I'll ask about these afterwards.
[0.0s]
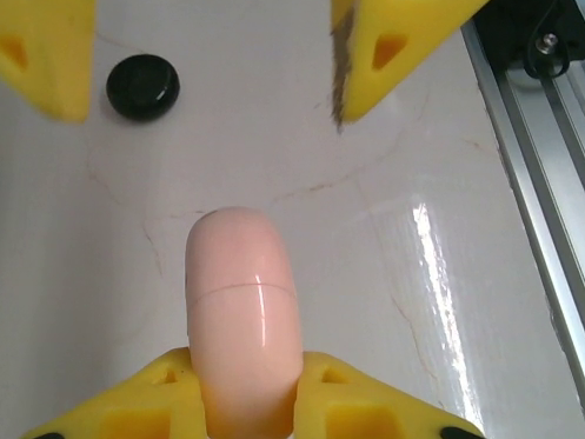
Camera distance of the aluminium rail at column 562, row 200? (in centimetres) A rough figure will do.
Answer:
It's about 28 centimetres away.
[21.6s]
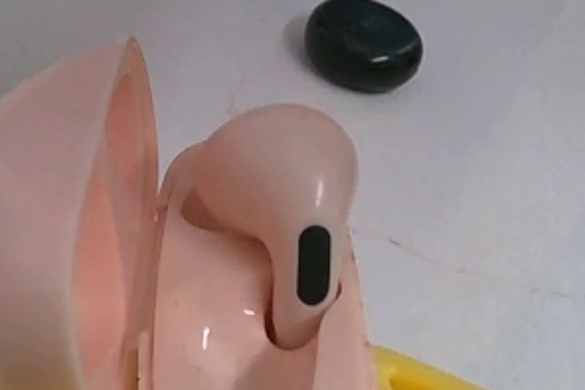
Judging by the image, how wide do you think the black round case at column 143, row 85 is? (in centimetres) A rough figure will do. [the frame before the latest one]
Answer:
Probably around 5 centimetres.
